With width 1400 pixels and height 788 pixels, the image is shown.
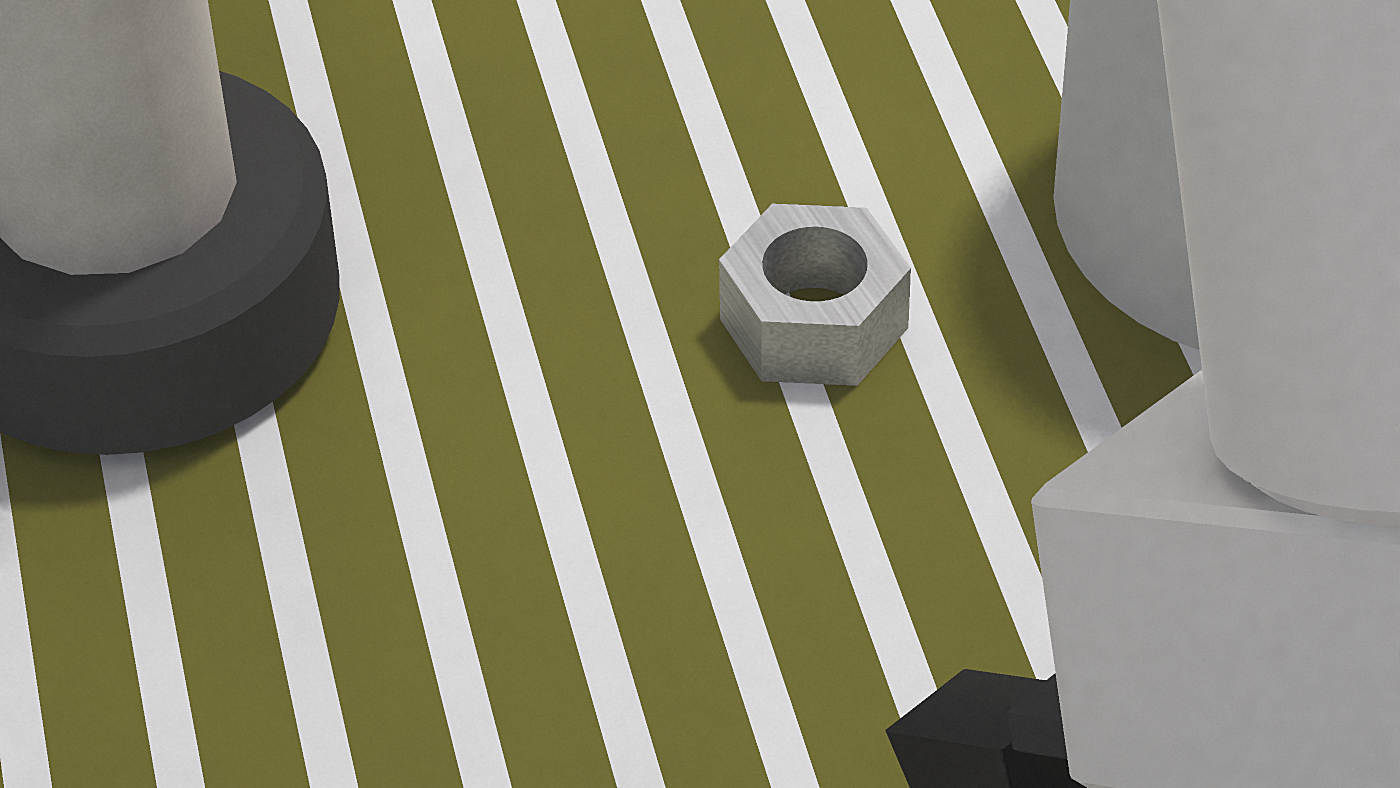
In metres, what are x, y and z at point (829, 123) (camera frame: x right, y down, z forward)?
(0.027, -0.056, 0.709)

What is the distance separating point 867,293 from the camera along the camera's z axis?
0.652 meters

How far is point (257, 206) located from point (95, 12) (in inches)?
2.65

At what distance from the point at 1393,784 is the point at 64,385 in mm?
330

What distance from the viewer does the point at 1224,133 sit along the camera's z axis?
0.351m

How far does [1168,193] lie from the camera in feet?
2.101

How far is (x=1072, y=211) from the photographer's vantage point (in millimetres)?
674

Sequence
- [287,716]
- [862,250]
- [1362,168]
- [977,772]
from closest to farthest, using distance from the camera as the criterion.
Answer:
[1362,168] → [977,772] → [287,716] → [862,250]

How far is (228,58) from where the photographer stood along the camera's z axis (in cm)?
72.6

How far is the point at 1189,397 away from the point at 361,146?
334 mm

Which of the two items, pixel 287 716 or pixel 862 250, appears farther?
pixel 862 250

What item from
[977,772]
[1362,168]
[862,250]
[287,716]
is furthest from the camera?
[862,250]

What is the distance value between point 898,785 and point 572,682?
0.203 ft

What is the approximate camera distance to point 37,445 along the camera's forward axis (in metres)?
0.646

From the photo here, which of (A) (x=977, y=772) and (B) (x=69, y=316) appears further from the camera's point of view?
(B) (x=69, y=316)

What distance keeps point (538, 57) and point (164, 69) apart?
0.438ft

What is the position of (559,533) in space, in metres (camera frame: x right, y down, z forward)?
(-0.026, 0.026, 0.635)

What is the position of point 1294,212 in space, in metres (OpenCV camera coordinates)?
(0.060, -0.018, 0.346)

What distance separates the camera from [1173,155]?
0.633 m

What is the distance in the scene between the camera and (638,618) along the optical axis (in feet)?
2.037

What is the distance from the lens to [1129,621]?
0.380m
